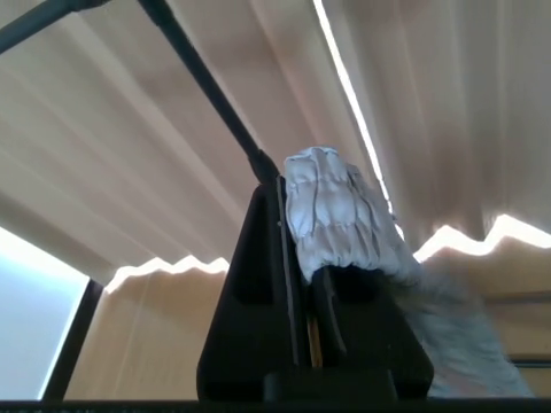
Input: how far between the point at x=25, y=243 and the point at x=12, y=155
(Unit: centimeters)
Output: approx 53.0 cm
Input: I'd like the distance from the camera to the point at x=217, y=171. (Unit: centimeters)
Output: 95.5 cm, roughly.
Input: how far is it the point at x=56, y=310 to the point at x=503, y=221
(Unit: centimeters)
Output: ~158.9 cm
